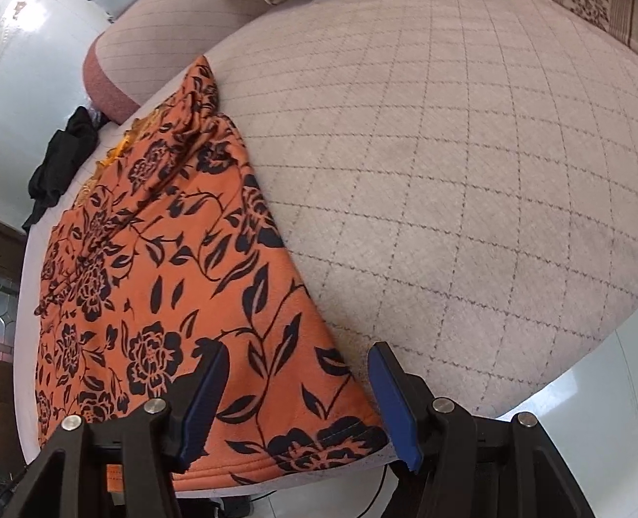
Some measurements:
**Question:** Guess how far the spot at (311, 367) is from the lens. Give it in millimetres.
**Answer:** Roughly 152 millimetres.

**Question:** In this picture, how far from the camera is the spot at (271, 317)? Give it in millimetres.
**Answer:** Roughly 172 millimetres.

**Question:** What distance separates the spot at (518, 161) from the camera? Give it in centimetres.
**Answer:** Close to 14.8 centimetres.

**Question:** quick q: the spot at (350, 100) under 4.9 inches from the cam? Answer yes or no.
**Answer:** no

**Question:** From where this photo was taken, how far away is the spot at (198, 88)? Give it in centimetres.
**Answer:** Around 31.2 centimetres.

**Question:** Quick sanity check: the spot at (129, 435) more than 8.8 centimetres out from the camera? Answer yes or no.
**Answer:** no

